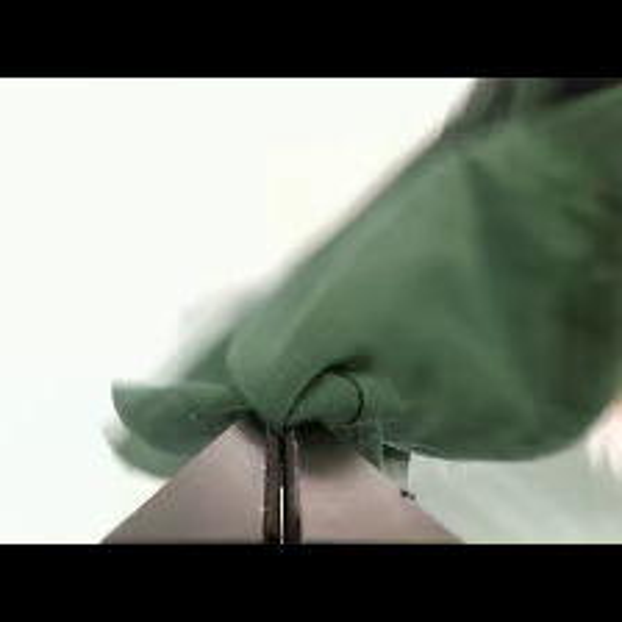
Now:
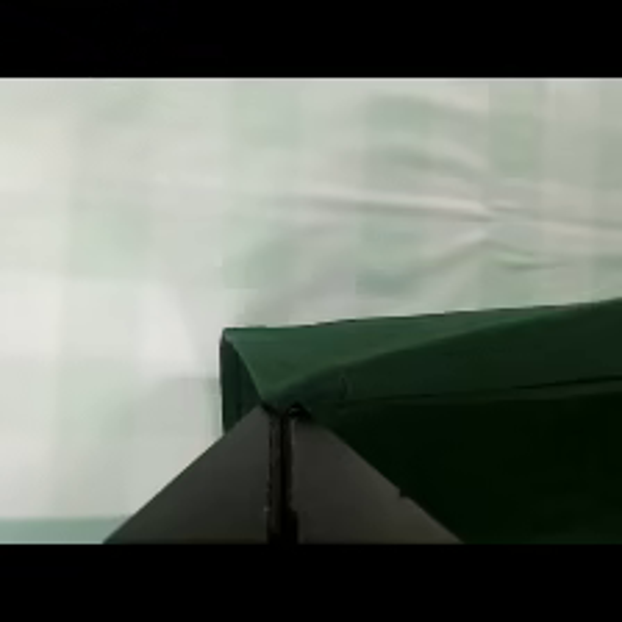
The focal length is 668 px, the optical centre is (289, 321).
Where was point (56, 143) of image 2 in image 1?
out of view
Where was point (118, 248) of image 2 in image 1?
out of view
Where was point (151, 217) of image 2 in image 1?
out of view
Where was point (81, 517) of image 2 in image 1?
out of view
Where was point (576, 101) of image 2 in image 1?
out of view
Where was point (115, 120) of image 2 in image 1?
out of view
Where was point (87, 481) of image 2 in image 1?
out of view
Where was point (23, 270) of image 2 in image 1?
out of view
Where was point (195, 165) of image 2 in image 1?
out of view
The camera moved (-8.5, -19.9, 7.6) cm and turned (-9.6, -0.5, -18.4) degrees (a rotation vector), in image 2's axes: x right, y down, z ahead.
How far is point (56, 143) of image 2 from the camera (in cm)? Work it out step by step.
Match in image 1: out of view, so can't triangulate
Depth ≈ 33.1 cm
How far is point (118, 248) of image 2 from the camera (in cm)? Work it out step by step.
Match in image 1: out of view, so can't triangulate
Depth ≈ 33.7 cm
